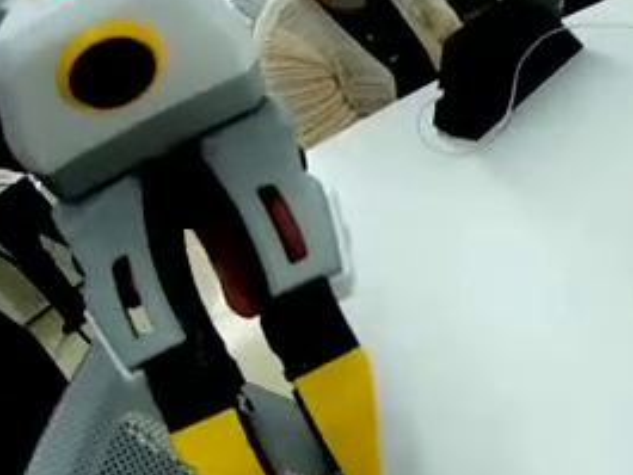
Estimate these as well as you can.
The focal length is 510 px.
From the point at (526,325), how far is the point at (132,263)? Report lengths in cm. A rough figure will do. Number only.
25

How much more depth does the point at (526,325) have than the point at (228,270)? Report lengths in cm. A rough figure will do. Number only.
12

How far away does the point at (507,144) sit from the point where this was shot? Report lengths in cm. A rough figure will do. Number only.
47

camera to the point at (132,263) distance pls
Report lengths in cm. A rough figure will do. Number only.
14

At what distance from the camera does the point at (120,180) appear? Report lengths in cm. A rough figure will do. Number only.
15

What distance is the point at (259,249) from the camera at? Report lengths in cm. A rough figure will do. Number only.
14

From where this photo was taken, how far away is the point at (187,122)? Report lengths in cm. A rough figure will do. Number only.
14

